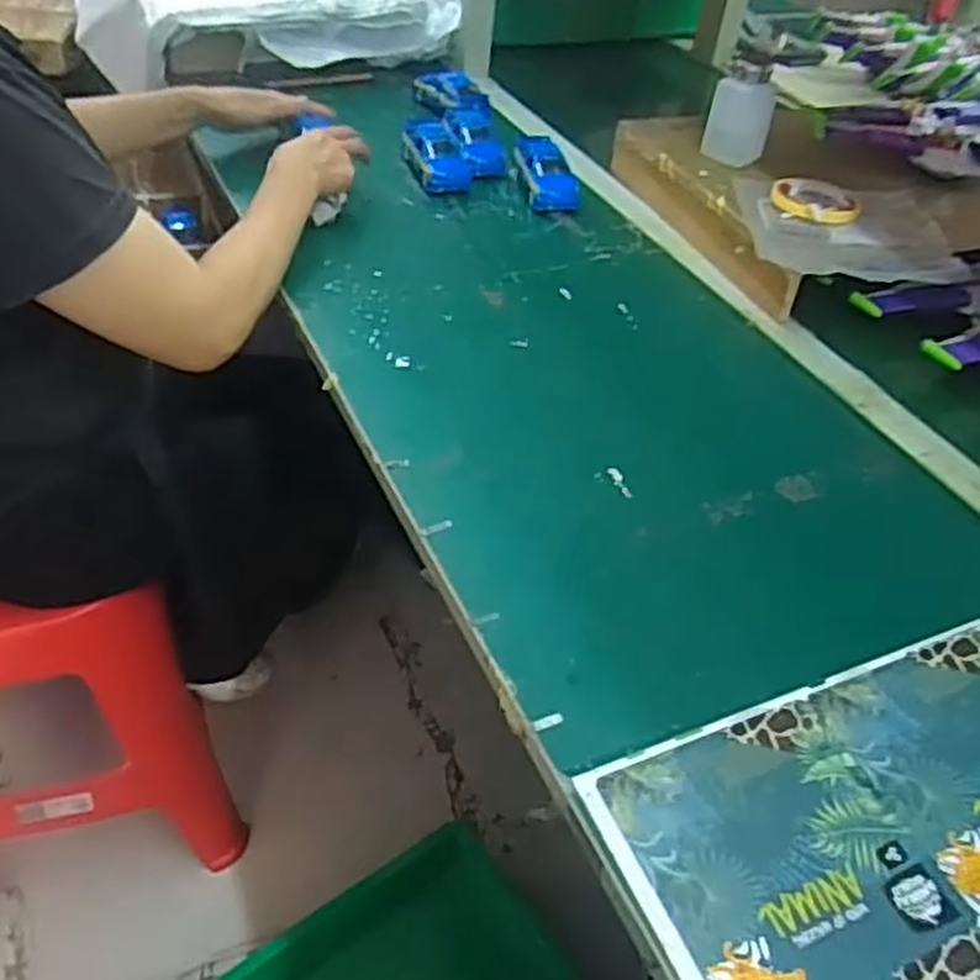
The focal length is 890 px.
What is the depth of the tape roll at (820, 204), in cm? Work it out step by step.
Opposite edges: (769, 194), (860, 210)
Real size: about 9.4 cm
Size in pixels = sqrt((860 - 769)^2 + (210 - 194)^2) = 92 px
Depth = focal length * real size / size in pixels = 890 * 9.4 / 92 = 90.9 cm
